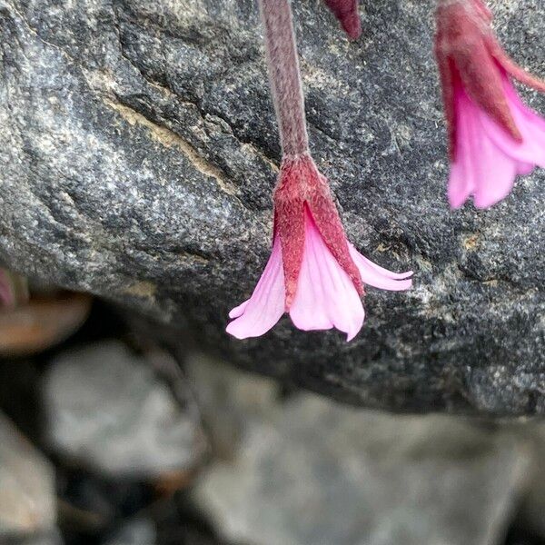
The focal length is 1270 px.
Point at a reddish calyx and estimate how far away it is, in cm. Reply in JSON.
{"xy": [292, 219], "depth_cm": 7.2}
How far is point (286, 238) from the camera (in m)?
0.07
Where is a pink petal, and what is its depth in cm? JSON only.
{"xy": [324, 290], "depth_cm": 7.0}
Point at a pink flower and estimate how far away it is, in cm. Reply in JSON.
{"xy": [311, 263], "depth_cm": 7.1}
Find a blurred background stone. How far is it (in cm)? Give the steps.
Position in the image: (119, 415)
Edges: (48, 373), (199, 460)
Size in the image = sqrt((199 - 48)^2 + (460 - 373)^2) = 174 px
Real size ≈ 1.7 cm
Depth = focal length * real size / size in the image = 1270 * 1.7 / 174 = 12.4 cm
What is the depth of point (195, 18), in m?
0.08
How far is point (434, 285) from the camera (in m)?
0.09
